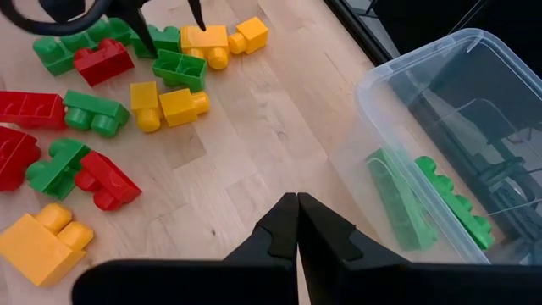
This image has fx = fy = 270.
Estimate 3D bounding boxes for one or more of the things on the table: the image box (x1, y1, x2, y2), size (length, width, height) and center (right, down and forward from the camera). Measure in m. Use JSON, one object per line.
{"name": "red toy block", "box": [75, 151, 141, 211], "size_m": [0.068, 0.041, 0.033], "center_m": [-0.182, 0.036, 0.304]}
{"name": "yellow toy block", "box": [130, 81, 163, 132], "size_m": [0.059, 0.031, 0.031], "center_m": [-0.154, -0.054, 0.345]}
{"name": "yellow toy block", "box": [159, 89, 210, 127], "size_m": [0.056, 0.036, 0.031], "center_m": [-0.108, -0.057, 0.352]}
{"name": "red toy block", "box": [74, 38, 134, 86], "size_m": [0.062, 0.040, 0.032], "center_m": [-0.221, -0.119, 0.362]}
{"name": "yellow toy block", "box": [180, 25, 229, 69], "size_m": [0.063, 0.060, 0.032], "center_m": [-0.093, -0.143, 0.388]}
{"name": "yellow toy block", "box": [228, 17, 268, 54], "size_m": [0.058, 0.035, 0.032], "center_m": [-0.036, -0.165, 0.406]}

